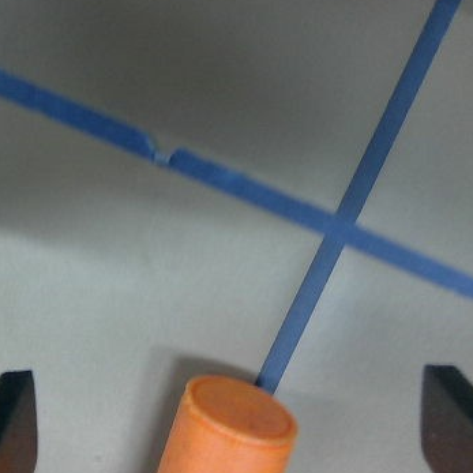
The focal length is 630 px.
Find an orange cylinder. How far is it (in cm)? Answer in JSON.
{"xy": [232, 432], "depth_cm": 21.4}
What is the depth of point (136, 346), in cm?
25.6
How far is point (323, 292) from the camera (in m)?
0.264
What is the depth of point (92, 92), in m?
0.240
